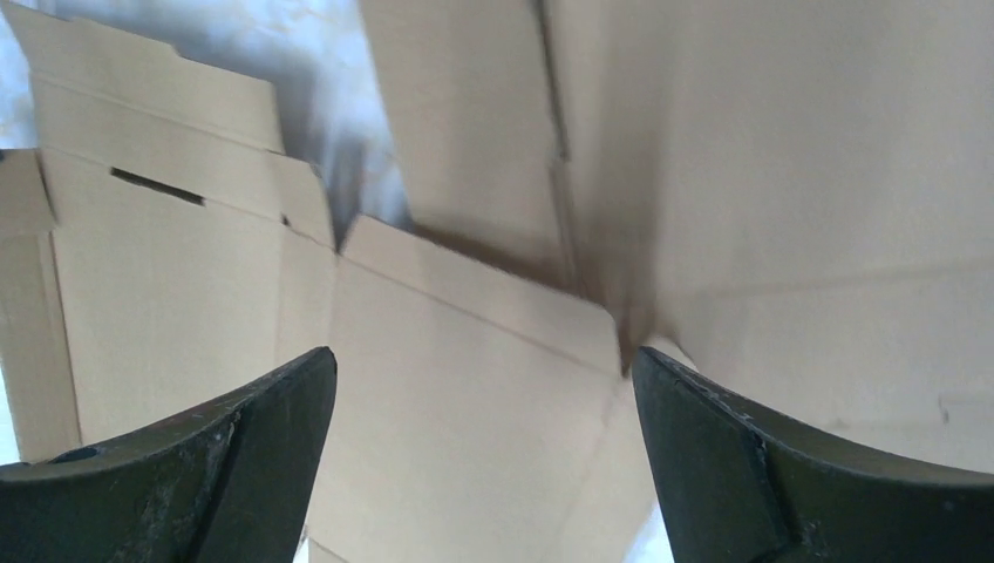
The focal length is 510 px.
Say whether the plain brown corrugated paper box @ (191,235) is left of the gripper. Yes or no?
yes
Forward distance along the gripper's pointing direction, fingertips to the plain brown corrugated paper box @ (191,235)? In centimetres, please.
10.4 centimetres
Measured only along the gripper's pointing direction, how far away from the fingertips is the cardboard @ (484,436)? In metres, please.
0.014 metres
